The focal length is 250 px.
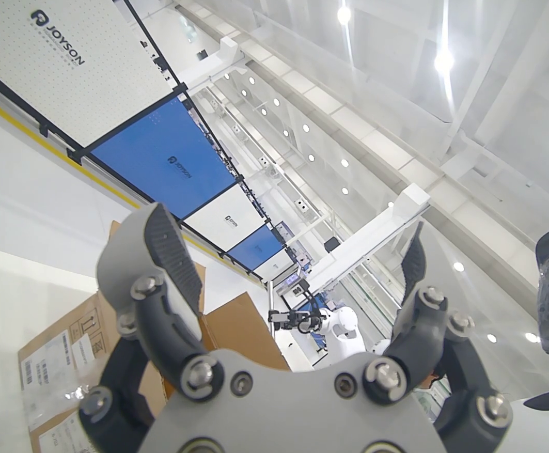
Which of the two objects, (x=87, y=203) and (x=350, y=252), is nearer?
(x=87, y=203)

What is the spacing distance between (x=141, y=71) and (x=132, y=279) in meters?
2.440

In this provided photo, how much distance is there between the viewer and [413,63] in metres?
4.307

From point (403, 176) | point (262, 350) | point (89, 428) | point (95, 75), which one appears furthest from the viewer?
point (403, 176)

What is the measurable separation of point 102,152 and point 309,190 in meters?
6.208

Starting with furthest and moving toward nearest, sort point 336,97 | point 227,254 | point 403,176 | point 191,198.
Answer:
point 336,97
point 403,176
point 227,254
point 191,198

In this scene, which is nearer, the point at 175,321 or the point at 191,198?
the point at 175,321

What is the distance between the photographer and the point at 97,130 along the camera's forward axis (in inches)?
81.90

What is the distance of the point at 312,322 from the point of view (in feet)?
2.482

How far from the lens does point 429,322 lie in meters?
0.070

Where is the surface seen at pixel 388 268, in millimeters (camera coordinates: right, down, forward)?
(3358, 1253, 7097)

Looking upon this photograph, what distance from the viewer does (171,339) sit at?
71 mm

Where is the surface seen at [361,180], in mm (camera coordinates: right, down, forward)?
(2439, -1302, 6709)

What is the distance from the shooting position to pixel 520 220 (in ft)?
13.966

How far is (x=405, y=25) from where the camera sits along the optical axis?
13.029 ft

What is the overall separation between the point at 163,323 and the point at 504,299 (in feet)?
22.448

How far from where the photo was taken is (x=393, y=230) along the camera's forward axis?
5455mm

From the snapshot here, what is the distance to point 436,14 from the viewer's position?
11.449 feet

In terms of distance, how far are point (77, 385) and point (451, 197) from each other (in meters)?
6.014

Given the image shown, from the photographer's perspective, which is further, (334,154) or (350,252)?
(334,154)

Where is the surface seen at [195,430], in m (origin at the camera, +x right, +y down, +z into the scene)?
(-0.017, 0.043, 0.054)

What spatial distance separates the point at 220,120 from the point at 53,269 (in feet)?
28.959

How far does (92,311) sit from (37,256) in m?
1.293
